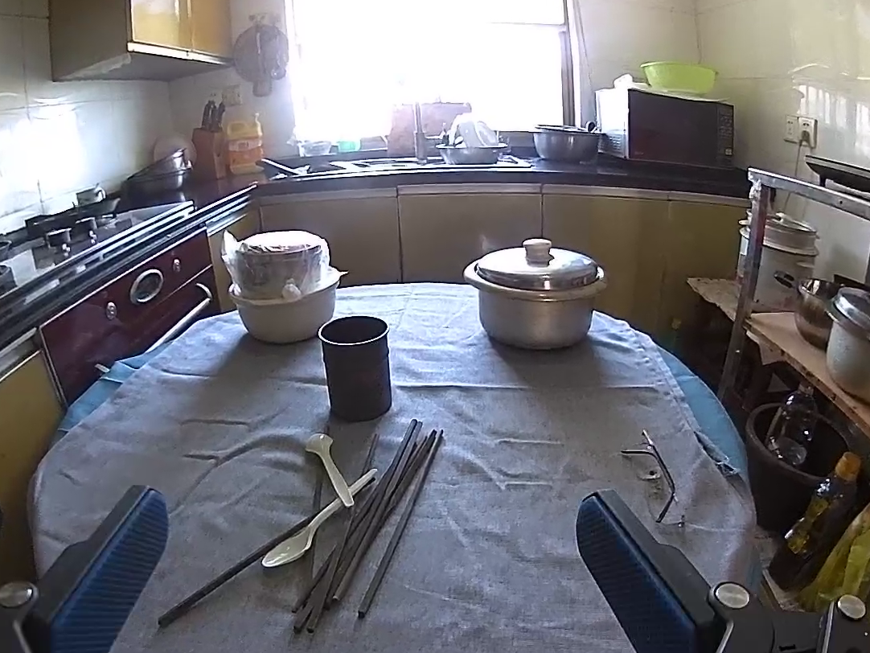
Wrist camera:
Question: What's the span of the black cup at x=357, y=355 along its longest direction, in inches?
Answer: Roughly 5 inches at its longest.

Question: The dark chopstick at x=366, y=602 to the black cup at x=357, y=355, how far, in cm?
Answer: Approximately 27 centimetres.

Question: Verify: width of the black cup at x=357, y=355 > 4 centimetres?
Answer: Yep.

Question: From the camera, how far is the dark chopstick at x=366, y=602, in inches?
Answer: The dark chopstick at x=366, y=602 sits about 14 inches away.

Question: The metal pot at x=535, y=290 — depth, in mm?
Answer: That's 652 millimetres.

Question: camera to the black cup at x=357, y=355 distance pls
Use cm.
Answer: I'd say 54 centimetres.

